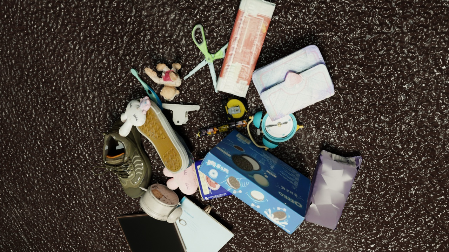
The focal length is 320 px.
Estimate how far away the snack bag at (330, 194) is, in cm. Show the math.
Opposite edges: (341, 156), (319, 225)
Actual size: about 17.9 cm
Apparent size = sqrt((341 - 319)^2 + (225 - 156)^2) = 72 px
Distance = focal length * actual size / apparent size = 320 * 17.9 / 72 = 79.6 cm
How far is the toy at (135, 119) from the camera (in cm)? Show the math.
Opposite edges: (140, 98), (127, 135)
Actual size: about 10.1 cm
Apparent size = sqrt((140 - 127)^2 + (135 - 98)^2) = 39 px
Distance = focal length * actual size / apparent size = 320 * 10.1 / 39 = 82.9 cm
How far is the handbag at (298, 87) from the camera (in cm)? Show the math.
Opposite edges: (260, 98), (326, 68)
Actual size: about 16.2 cm
Apparent size = sqrt((326 - 260)^2 + (98 - 68)^2) = 72 px
Distance = focal length * actual size / apparent size = 320 * 16.2 / 72 = 72.0 cm
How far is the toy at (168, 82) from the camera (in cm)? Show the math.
Opposite edges: (164, 63), (164, 99)
Actual size: about 8.9 cm
Apparent size = 99 - 63 = 36 px
Distance = focal length * actual size / apparent size = 320 * 8.9 / 36 = 79.1 cm
